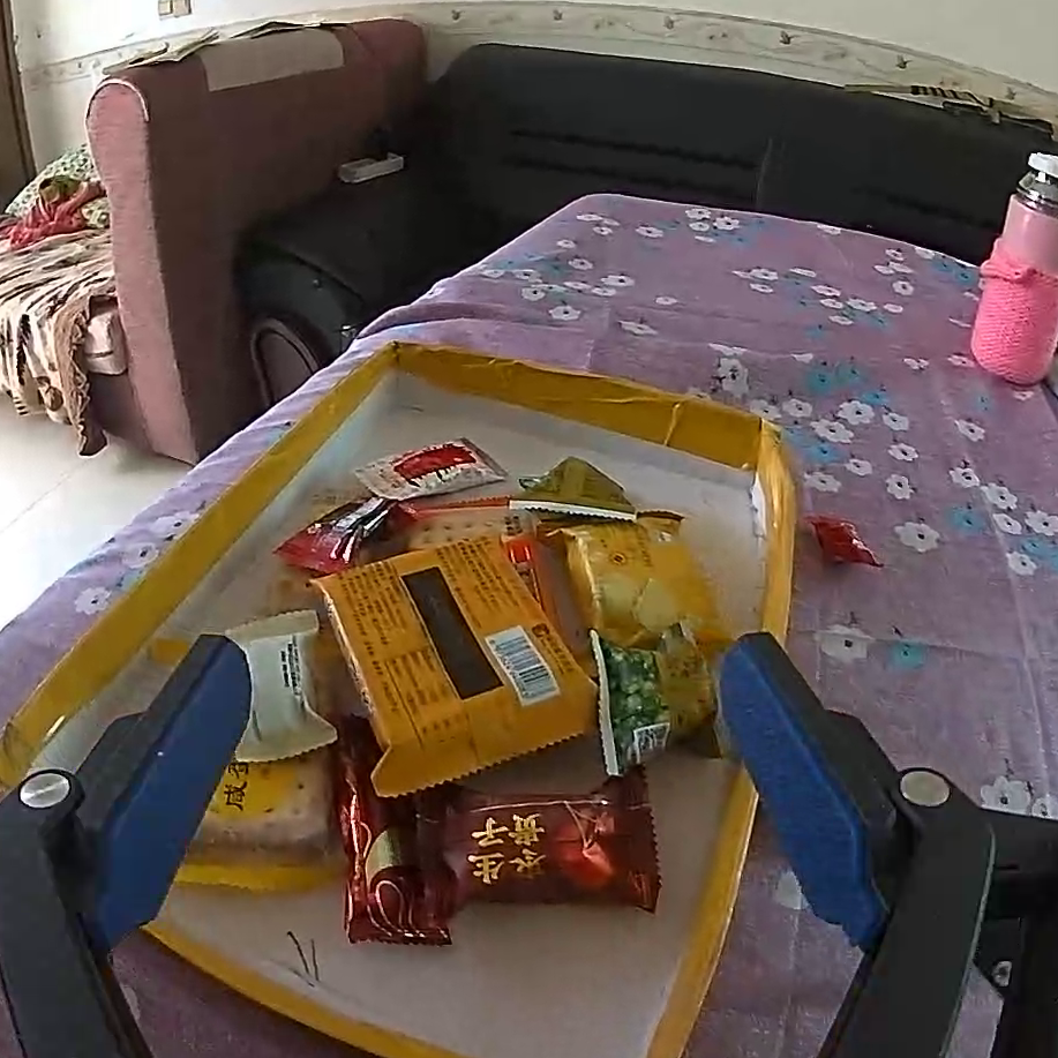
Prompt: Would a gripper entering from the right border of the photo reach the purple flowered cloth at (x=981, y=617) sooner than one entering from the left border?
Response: yes

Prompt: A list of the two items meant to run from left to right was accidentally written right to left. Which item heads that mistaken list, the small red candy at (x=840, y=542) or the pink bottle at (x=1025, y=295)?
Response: the pink bottle

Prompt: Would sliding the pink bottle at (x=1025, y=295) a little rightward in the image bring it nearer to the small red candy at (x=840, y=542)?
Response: no

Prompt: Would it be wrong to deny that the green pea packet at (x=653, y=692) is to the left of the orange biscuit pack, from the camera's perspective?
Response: no

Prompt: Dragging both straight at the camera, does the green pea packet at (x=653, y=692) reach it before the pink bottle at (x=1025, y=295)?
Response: yes

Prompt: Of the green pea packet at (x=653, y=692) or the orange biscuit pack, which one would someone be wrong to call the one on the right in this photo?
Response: the orange biscuit pack

